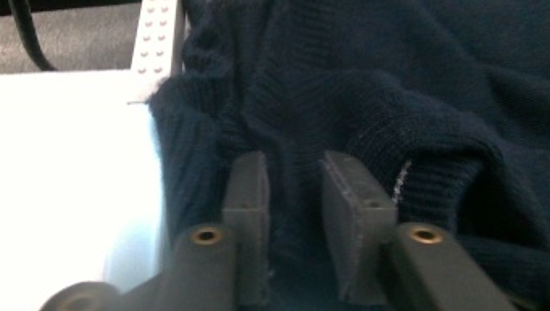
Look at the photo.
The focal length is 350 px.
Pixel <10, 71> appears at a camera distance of 1.082 meters.
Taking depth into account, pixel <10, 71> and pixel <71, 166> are 1.208 meters apart.
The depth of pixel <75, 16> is 1.215 meters.
